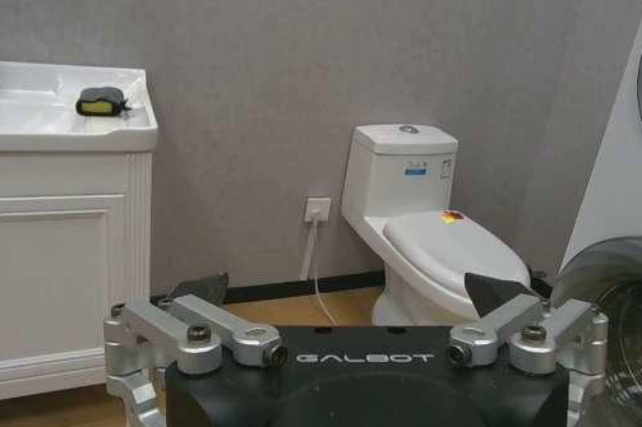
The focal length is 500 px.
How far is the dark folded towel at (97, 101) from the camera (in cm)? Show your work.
True span ≈ 10.7 cm
Opposite edges: (77, 101), (126, 101)
Apparent span = 126 − 77 = 49 px
Distance = focal length × true span / apparent span = 500 × 10.7 / 49 = 109.2 cm
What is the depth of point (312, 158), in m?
1.696
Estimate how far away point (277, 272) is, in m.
1.816
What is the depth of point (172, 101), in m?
1.458
